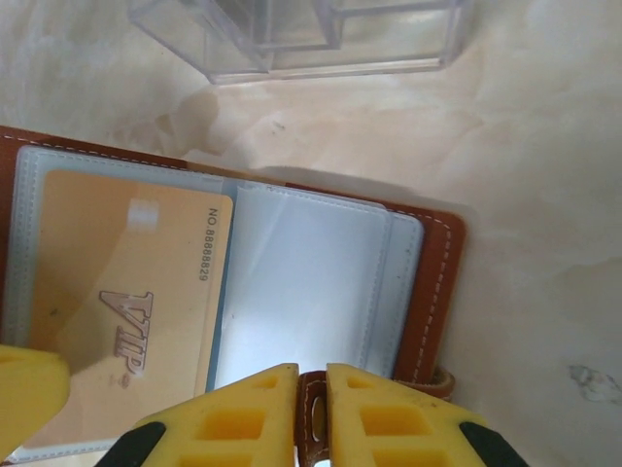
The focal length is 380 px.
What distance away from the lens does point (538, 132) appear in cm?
9.0

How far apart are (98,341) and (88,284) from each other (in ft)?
0.059

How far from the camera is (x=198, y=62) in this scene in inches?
6.14

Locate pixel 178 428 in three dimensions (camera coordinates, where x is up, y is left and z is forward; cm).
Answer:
(-3.1, 2.2, 6.2)

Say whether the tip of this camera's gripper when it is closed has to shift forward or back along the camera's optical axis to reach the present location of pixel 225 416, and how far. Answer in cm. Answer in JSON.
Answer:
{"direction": "back", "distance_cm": 2.3}

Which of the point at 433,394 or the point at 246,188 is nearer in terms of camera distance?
the point at 433,394

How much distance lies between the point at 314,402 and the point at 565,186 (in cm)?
7.5

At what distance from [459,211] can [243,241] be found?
6.6 cm

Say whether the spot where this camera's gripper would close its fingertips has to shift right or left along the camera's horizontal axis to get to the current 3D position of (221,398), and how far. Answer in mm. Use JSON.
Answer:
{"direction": "left", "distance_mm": 18}

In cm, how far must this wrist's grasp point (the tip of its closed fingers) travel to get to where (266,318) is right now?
3.6

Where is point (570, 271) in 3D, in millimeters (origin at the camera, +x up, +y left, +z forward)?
(-8, -59, 87)

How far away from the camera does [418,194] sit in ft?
0.349

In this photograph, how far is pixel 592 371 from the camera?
8.5 centimetres

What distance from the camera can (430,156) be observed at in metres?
0.104

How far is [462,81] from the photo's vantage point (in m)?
0.100

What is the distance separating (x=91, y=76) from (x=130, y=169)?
5.11 inches

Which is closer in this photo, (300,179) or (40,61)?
(300,179)

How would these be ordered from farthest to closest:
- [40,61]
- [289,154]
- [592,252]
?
[40,61]
[289,154]
[592,252]

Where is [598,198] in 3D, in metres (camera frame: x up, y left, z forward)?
(0.009, -0.064, 0.084)

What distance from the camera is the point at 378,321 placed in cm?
10.7

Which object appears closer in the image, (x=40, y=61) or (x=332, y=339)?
(x=332, y=339)

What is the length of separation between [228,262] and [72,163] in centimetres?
5.4

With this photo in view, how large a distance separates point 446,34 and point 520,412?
0.099 metres

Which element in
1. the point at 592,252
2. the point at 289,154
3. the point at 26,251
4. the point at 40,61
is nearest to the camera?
the point at 592,252

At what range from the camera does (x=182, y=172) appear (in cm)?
11.9

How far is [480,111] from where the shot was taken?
97mm

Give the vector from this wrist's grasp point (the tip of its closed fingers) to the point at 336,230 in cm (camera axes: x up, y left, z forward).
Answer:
(3.8, -0.7, 1.9)
